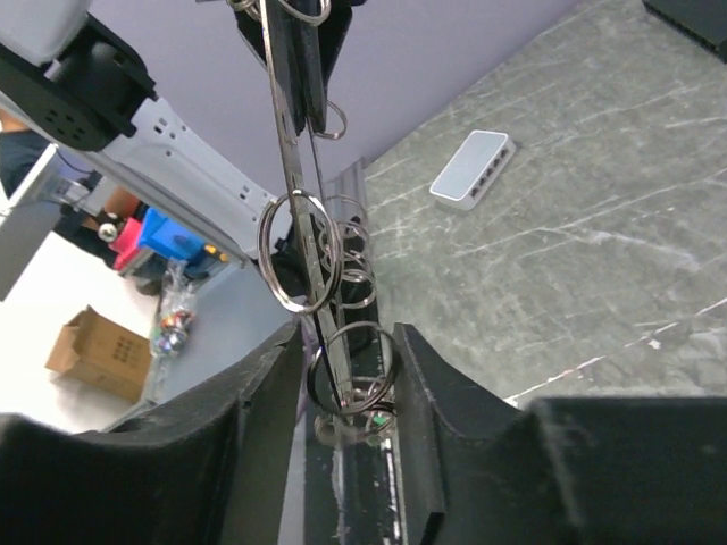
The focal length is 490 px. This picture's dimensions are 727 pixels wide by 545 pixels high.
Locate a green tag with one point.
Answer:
(377, 420)

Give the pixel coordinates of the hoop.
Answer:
(264, 250)

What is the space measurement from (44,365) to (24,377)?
116 millimetres

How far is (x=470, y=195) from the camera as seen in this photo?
594 mm

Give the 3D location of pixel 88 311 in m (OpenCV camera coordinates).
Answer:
(-1.607, 0.228, 2.874)

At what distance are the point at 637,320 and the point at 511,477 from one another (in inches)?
16.15

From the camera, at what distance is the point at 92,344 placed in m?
2.837

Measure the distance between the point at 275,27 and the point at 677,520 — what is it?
174 mm

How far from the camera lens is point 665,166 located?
1.471ft

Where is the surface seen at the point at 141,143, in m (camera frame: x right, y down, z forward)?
(-0.209, -0.121, 0.463)

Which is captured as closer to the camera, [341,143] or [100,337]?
[341,143]

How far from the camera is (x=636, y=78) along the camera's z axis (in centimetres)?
52.9

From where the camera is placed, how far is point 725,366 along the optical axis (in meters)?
0.333

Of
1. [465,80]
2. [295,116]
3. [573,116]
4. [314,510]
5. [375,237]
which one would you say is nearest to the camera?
[295,116]

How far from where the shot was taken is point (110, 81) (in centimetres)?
43.5

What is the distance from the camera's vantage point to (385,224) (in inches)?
27.90

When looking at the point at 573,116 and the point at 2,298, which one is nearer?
the point at 573,116

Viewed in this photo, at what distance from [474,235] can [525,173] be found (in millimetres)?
94

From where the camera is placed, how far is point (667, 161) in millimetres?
449
